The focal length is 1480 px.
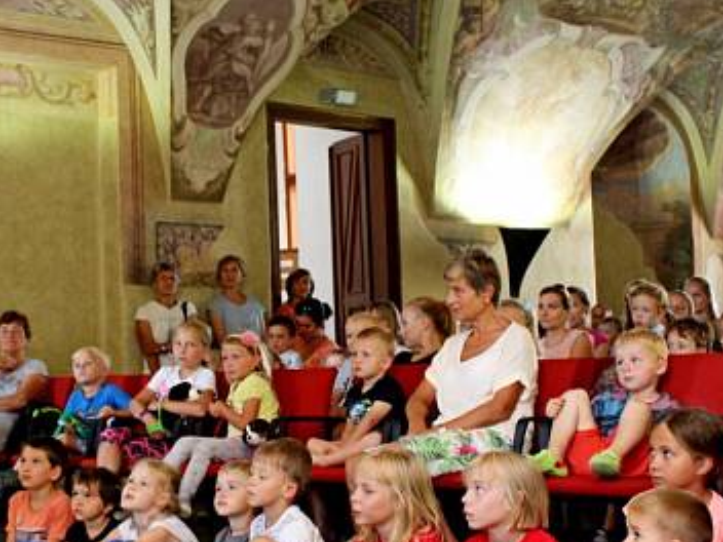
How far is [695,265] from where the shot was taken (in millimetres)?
19131

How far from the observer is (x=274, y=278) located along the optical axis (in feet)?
48.0

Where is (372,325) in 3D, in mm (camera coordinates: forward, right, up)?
(7648, 56, -282)

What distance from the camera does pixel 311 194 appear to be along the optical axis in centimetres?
2082

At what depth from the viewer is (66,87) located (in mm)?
12955

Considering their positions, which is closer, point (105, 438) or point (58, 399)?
point (105, 438)

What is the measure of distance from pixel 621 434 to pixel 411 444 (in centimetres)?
91

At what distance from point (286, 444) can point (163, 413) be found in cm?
296

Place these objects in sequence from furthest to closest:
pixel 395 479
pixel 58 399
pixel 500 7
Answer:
pixel 500 7 → pixel 58 399 → pixel 395 479

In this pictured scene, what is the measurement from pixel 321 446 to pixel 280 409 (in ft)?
4.09

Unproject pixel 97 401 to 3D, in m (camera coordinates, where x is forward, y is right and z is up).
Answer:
(9.28, -1.68, -0.83)

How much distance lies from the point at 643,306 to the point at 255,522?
4336 millimetres

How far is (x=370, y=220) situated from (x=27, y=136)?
434 cm

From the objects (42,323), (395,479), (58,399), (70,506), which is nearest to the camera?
(395,479)

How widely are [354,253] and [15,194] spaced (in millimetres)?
4513

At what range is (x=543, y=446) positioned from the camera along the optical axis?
6826mm

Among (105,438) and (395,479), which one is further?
(105,438)

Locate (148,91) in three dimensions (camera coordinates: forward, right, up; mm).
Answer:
(13127, -1897, 1603)

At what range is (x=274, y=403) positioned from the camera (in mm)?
8280

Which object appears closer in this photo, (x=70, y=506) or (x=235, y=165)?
(x=70, y=506)

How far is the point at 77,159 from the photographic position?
13035 mm

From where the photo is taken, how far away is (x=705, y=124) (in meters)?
18.5

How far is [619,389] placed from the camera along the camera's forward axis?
7.19 meters
